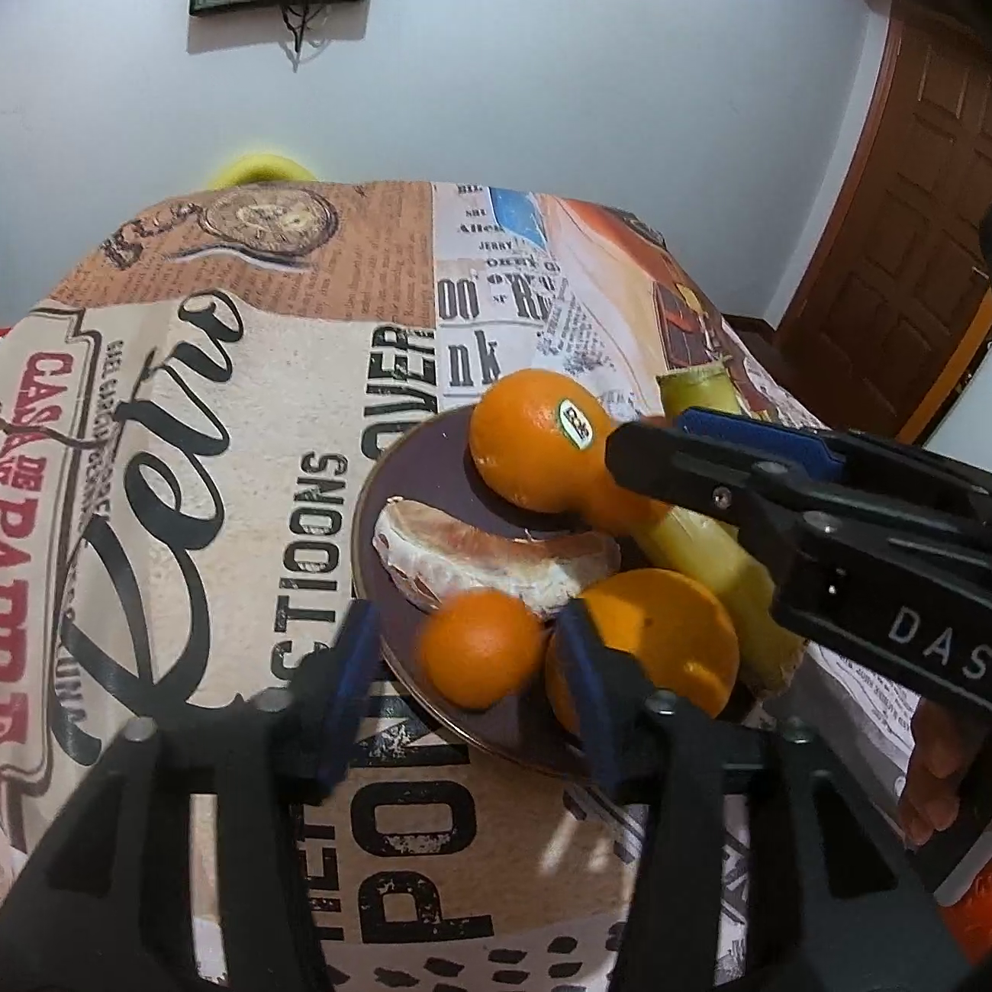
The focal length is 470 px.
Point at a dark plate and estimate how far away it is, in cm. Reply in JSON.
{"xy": [394, 489], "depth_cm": 19.1}
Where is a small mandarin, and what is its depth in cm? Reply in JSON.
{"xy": [480, 649], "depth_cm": 13.1}
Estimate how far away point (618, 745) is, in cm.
6.7
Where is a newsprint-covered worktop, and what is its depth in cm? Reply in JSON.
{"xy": [227, 458], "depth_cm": 20.8}
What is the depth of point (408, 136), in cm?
91.2
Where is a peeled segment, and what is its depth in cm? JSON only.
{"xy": [486, 562], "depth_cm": 16.4}
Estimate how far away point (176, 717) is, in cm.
12.9
